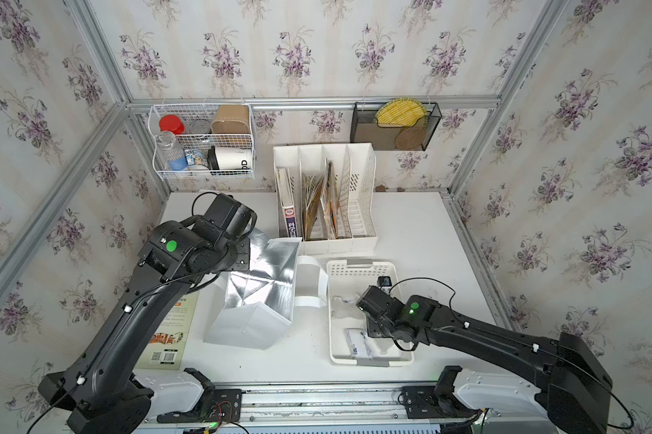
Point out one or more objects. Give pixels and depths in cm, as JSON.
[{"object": "colourful human history book", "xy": [331, 214], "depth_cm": 91.2}]
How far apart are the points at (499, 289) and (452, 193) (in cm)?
43.0
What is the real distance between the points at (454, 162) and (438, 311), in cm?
81.3
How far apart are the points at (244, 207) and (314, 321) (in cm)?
54.7
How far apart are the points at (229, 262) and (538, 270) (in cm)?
88.8
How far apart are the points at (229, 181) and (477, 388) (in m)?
1.03
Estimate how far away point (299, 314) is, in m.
0.88
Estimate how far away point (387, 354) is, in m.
0.82
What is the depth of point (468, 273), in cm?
99.9
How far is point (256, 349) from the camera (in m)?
0.83
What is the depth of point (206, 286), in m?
0.52
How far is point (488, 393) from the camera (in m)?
0.56
